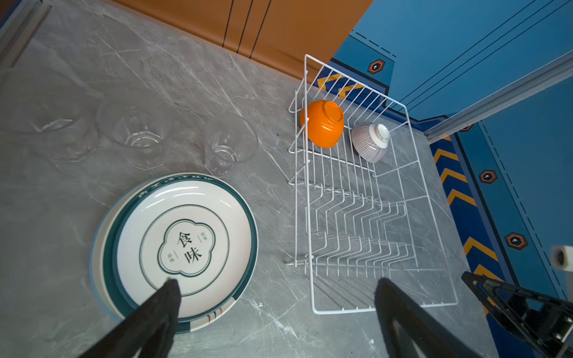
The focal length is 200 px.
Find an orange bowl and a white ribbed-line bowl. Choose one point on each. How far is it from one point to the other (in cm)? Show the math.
Orange bowl: at (325, 129), depth ≈ 45.5 cm
White ribbed-line bowl: at (371, 152), depth ≈ 52.3 cm
Offset across the image ≈ 14.1 cm
Depth offset = 52.3 − 45.5 = 6.8 cm
Straight-line distance = √(offset across the image² + depth offset²) = √(14.1² + 6.8²) = 15.7 cm
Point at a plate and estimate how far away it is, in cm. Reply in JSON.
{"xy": [182, 203], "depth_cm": 30.7}
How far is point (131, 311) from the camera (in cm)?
23.2
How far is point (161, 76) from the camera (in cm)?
39.3
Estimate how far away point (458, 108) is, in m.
0.733
